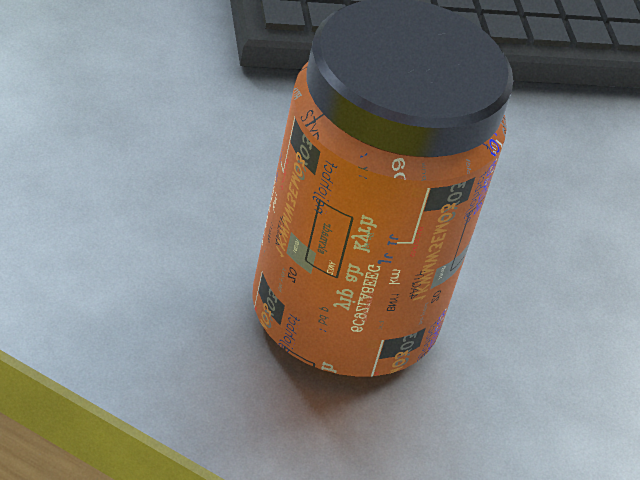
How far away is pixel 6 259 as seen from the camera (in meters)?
0.526

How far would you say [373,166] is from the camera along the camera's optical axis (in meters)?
0.447

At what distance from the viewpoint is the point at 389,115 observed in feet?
1.431

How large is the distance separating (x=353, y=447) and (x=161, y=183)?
0.436 feet

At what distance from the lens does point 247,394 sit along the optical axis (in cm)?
50.1

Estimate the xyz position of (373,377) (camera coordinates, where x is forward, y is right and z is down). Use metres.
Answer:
(0.516, 0.018, 0.046)

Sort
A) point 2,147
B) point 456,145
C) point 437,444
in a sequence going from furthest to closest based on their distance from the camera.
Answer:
1. point 2,147
2. point 437,444
3. point 456,145

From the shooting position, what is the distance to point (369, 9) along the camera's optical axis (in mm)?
470

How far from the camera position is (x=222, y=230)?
0.554 metres

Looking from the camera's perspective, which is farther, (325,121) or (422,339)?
(422,339)

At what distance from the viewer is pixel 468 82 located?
452 millimetres

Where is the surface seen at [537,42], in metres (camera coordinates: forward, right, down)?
(0.645, 0.091, -0.083)

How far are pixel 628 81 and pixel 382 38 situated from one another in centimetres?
22.5

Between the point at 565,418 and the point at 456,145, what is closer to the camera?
the point at 456,145

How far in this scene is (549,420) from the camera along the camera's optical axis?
1.694 ft

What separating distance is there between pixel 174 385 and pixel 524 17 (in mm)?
253

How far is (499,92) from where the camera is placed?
45.1 cm

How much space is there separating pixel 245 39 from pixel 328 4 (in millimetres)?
43

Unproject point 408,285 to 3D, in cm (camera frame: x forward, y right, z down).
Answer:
(48.0, 2.8, 1.4)

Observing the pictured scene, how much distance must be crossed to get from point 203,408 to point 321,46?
124 millimetres

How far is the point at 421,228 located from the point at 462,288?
97 millimetres

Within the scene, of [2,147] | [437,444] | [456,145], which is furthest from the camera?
[2,147]
